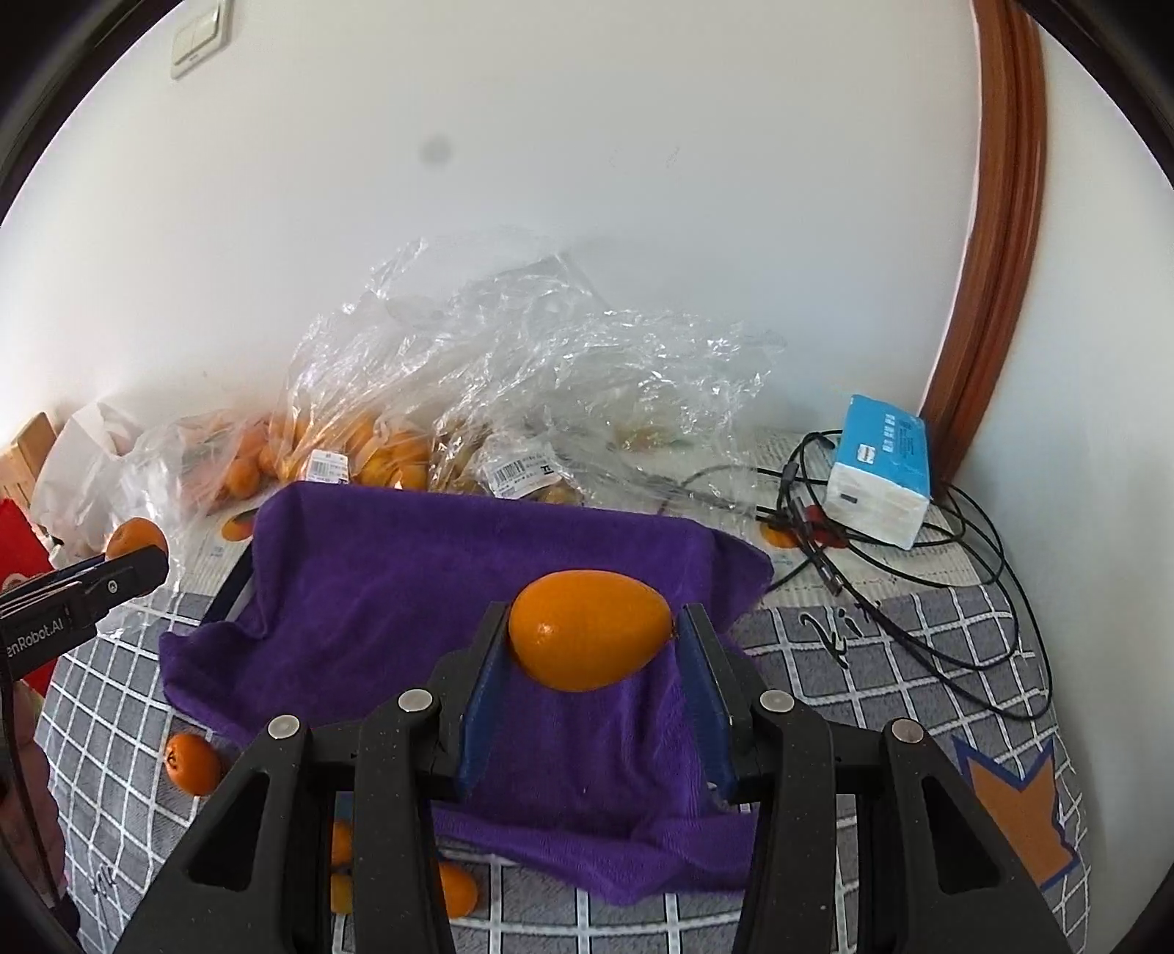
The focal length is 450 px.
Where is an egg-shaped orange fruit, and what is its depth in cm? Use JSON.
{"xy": [585, 630], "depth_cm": 10.0}
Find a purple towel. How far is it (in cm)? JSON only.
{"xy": [368, 584], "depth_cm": 28.7}
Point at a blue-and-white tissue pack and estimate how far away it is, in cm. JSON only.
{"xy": [878, 485], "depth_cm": 30.1}
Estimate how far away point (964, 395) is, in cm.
37.1
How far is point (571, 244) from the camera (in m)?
0.335
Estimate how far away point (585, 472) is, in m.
0.331
